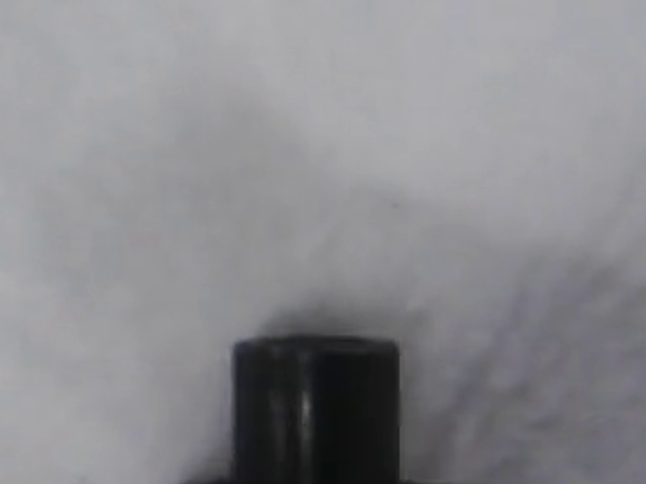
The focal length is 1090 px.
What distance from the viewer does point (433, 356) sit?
0.391 ft

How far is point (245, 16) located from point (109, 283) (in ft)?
0.103

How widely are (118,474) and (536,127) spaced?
58 millimetres

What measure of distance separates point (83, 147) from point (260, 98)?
0.019 metres

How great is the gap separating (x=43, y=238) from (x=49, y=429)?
0.020 meters

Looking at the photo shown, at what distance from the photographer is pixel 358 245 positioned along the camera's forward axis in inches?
4.65

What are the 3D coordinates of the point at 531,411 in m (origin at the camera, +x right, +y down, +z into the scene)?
(0.023, 0.019, 0.121)

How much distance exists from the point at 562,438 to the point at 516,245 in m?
0.022

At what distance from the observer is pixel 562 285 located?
121mm

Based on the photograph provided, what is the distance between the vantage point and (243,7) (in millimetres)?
116

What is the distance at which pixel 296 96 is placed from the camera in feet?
0.384

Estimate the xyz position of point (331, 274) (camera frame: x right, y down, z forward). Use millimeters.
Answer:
(1, 3, 118)

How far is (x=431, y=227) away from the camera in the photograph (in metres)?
0.119

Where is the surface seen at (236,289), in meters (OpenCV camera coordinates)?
(-0.009, 0.005, 0.116)

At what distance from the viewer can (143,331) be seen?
0.115 metres

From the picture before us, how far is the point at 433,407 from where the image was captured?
0.119 metres

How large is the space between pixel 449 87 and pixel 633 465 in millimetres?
47

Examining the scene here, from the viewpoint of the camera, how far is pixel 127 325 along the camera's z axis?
11.5 centimetres
